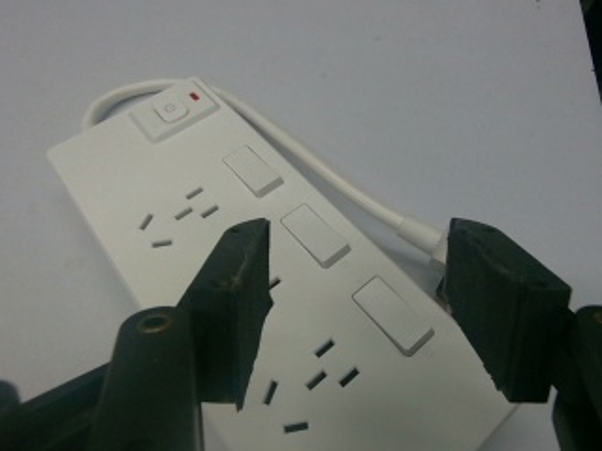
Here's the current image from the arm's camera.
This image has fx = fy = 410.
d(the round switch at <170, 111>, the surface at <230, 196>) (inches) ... 2.4
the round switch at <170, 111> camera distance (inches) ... 8.2
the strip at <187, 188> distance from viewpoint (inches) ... 7.3
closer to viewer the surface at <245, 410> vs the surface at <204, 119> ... surface at <245, 410>
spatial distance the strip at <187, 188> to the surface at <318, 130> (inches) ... 3.4
